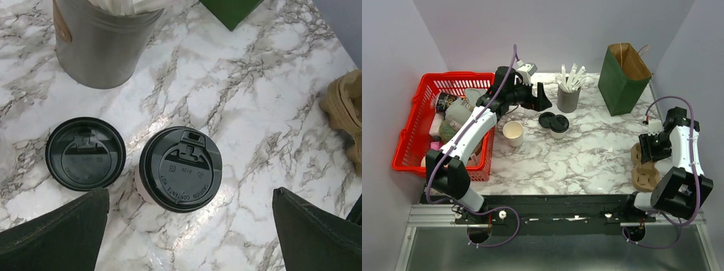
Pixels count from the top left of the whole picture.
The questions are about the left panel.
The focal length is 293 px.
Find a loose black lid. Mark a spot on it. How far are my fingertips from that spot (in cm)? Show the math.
Where the fingertips would meet: pixel (188, 193), depth ≈ 14.9 cm
Loose black lid: pixel (84, 153), depth ≈ 36.2 cm
Forward = object depth - fingertip depth = 36.2 - 14.9 = 21.3 cm
Right of the fingertips ≈ -13.9 cm
Down from the fingertips ≈ -2.2 cm
Straight-line distance = √(forward² + right² + down²) = √(21.3² + (-13.9)² + (-2.2)²) = 25.5 cm
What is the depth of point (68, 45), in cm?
32.1
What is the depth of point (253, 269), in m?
0.440
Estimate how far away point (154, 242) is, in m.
0.384
